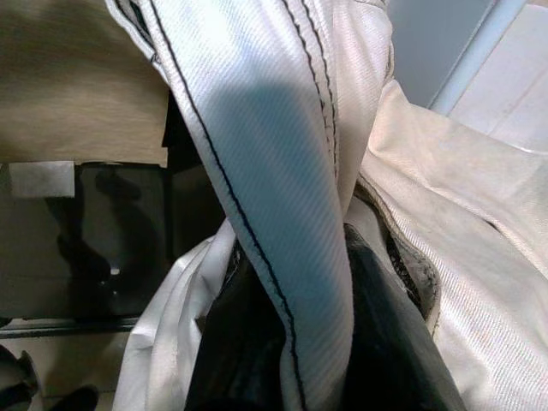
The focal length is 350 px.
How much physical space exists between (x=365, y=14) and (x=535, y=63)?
208 mm

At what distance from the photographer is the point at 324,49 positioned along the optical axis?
2.61 inches

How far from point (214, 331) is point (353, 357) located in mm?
24

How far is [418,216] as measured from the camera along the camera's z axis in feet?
0.368

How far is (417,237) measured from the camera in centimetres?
9.9

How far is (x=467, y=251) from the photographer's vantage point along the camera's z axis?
4.21 inches

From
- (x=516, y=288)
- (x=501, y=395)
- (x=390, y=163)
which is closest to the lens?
(x=501, y=395)

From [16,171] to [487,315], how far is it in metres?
0.512

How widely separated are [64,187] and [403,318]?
0.523m

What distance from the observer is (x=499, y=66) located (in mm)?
228

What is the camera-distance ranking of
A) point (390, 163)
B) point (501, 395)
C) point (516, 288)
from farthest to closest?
1. point (390, 163)
2. point (516, 288)
3. point (501, 395)

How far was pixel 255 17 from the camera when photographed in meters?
0.060

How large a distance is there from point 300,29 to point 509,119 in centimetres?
26.8

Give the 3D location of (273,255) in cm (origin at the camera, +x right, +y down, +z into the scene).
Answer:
(0.0, 0.9, 5.8)

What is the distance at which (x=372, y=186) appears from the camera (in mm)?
112

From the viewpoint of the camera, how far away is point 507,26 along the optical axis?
0.213 metres

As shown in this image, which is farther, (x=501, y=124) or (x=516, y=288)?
(x=501, y=124)

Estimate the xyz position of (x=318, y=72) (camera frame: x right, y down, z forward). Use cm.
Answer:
(0.8, -2.4, 6.4)

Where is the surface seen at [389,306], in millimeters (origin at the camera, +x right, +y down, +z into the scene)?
(20, 19, 61)

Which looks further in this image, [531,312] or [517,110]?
[517,110]

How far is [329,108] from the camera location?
6.8 centimetres

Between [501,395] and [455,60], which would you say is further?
[455,60]
